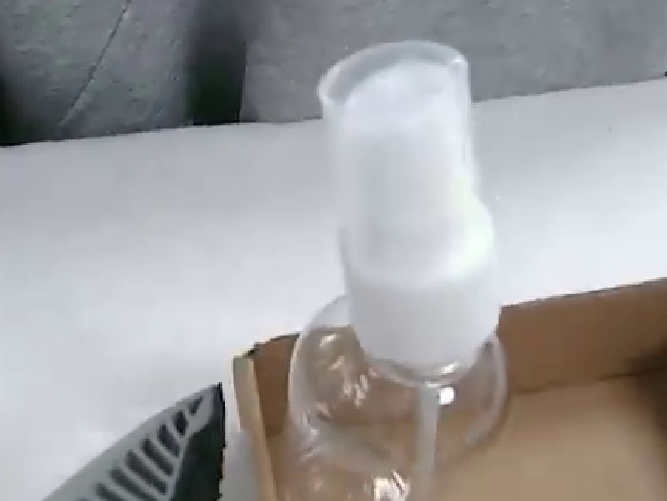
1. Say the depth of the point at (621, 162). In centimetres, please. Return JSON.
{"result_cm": 29.0}
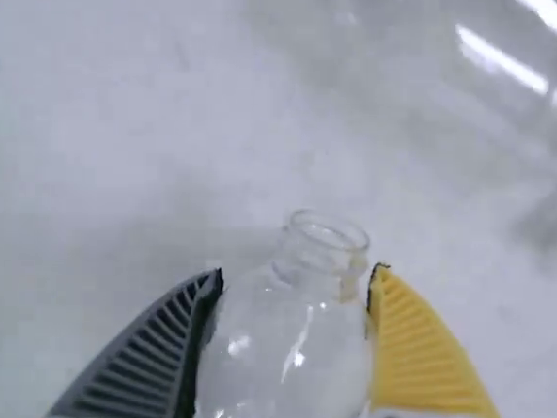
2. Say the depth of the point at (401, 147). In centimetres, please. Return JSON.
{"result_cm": 13.6}
